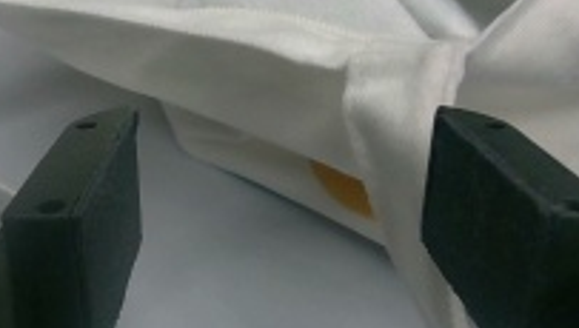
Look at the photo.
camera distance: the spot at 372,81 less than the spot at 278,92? Yes.
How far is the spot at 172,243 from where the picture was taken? ~7.6 in.
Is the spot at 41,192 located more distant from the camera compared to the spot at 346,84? No.
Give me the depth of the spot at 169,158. ~8.5 in.
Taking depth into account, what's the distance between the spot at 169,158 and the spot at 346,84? ~4.1 in.
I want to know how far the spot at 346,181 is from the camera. ~7.5 in.
